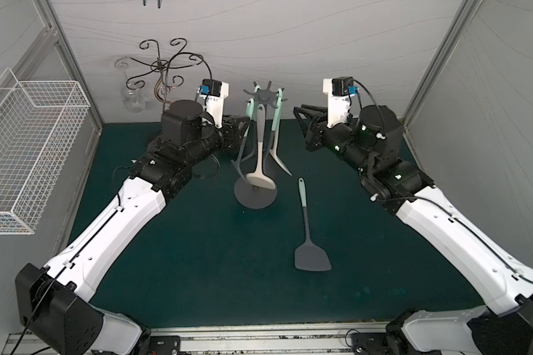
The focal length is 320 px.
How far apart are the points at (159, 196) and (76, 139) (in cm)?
37.4
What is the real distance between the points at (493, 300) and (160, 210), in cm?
48.8
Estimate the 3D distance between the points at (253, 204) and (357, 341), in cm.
45.4
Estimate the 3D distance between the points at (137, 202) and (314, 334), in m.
0.580
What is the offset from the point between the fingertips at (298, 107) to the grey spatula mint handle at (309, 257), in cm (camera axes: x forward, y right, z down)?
19.3, 6.5, 38.3
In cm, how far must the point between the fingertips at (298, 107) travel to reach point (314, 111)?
6.3
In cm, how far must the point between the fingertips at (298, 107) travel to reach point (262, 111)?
8.0
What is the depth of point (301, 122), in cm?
66.9
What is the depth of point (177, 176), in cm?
53.1
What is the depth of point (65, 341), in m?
0.404
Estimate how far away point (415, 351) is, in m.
0.639
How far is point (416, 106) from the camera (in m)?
1.186
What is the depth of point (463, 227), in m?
0.466
